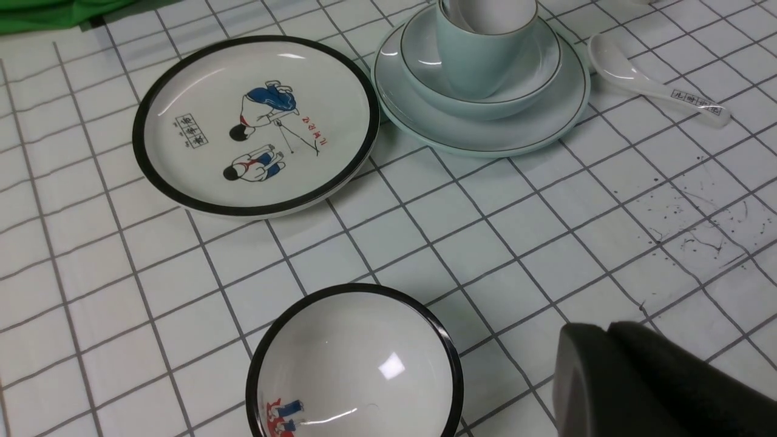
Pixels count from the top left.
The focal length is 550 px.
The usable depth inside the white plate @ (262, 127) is 17 millimetres.
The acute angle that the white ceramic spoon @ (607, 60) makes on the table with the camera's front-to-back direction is 43 deg.
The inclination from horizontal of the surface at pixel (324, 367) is 23 deg.
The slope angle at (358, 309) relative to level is 66 deg.
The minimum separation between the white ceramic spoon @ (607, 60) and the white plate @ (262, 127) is 197 millimetres.
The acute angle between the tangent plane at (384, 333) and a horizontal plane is 57 deg.
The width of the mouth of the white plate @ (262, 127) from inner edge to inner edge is 176 millimetres.
